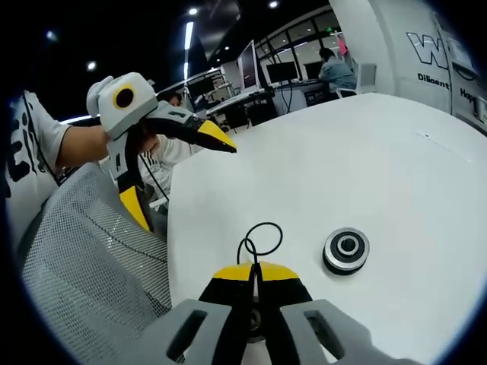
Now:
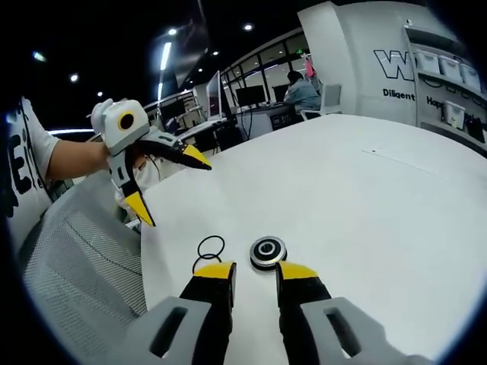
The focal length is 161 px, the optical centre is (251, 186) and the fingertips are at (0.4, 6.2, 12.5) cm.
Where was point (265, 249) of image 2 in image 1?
[346, 245]
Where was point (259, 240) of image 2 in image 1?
[338, 233]
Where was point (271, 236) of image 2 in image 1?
[350, 229]
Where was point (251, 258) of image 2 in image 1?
[326, 256]
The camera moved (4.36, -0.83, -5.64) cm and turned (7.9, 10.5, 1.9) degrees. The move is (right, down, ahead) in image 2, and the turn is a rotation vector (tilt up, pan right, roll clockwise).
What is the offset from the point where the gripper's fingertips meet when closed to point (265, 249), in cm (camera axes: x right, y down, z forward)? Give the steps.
Match in image 1: (346, 245)
Lens distortion: too large to triangulate
Estimated depth ≈ 17.2 cm
Right of the camera ≈ 1.7 cm
Down from the camera ≈ 7.0 cm
From the fingertips = (right, down, depth) - fingertips = (1.7, 7.0, 17.2) - (0.4, 6.2, 12.5) = (1.3, 0.8, 4.7) cm
If I closed now, would that point be between the fingertips? no
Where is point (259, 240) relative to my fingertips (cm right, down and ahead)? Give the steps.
Match in image 1: (338, 233)
Lens distortion: too large to triangulate
Estimated depth ≈ 18.6 cm
Right of the camera ≈ 1.1 cm
Down from the camera ≈ 6.5 cm
From the fingertips = (right, down, depth) - fingertips = (1.1, 6.5, 18.6) - (0.4, 6.2, 12.5) = (0.7, 0.3, 6.1) cm
If I closed now, would that point be between the fingertips? no
